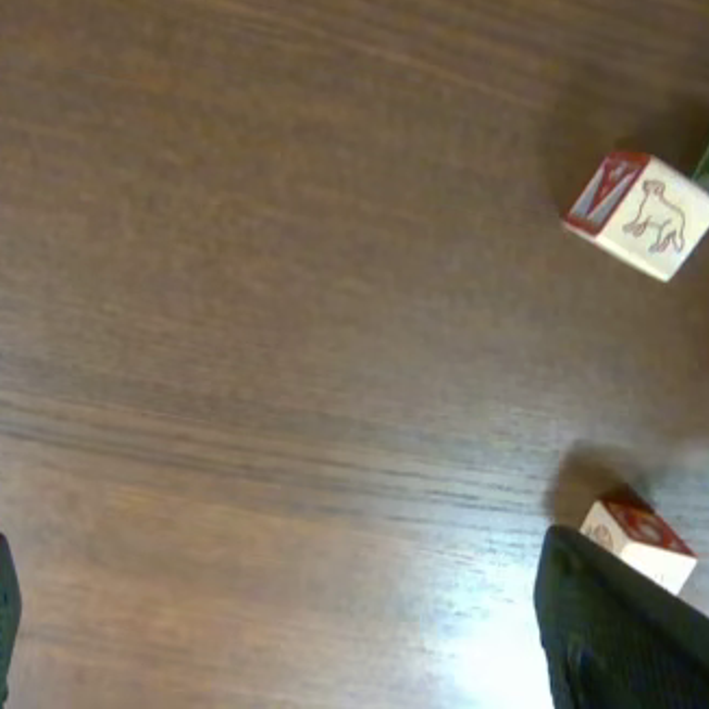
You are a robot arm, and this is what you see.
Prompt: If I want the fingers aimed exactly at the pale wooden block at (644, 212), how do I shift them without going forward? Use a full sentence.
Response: Pointing the fingers straight at the pale wooden block at (644, 212) calls for a shift of 11.4 cm right and 0.5 cm up.

